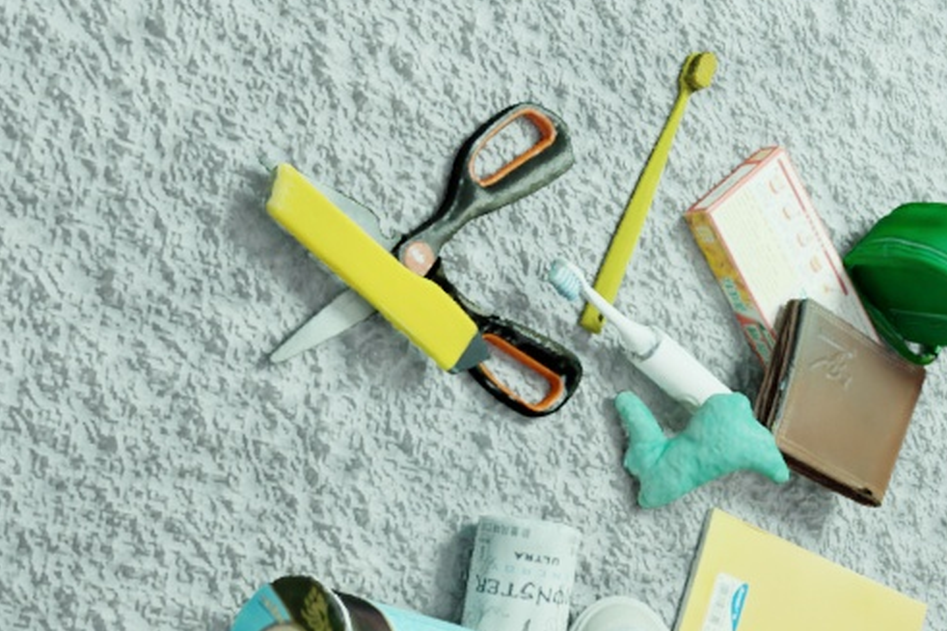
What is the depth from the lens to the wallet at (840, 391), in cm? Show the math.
Opposite edges: (857, 329), (806, 477)
Physical size across the view ≈ 9.8 cm
Size in pixels = sqrt((857 - 806)^2 + (477 - 329)^2) = 157 px
Focal length ≈ 1770 px
Depth = focal length * physical size / size in pixels = 1770 * 9.8 / 157 = 110.5 cm
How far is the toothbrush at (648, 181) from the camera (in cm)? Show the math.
Opposite edges: (705, 51), (589, 333)
Physical size across the view ≈ 18.1 cm
Size in pixels = sqrt((705 - 589)^2 + (333 - 51)^2) = 305 px
Depth = focal length * physical size / size in pixels = 1770 * 18.1 / 305 = 105.0 cm
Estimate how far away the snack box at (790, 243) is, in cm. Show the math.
Opposite edges: (768, 145), (868, 336)
Physical size across the view ≈ 13.6 cm
Size in pixels = sqrt((868 - 768)^2 + (336 - 145)^2) = 216 px
Depth = focal length * physical size / size in pixels = 1770 * 13.6 / 216 = 111.4 cm
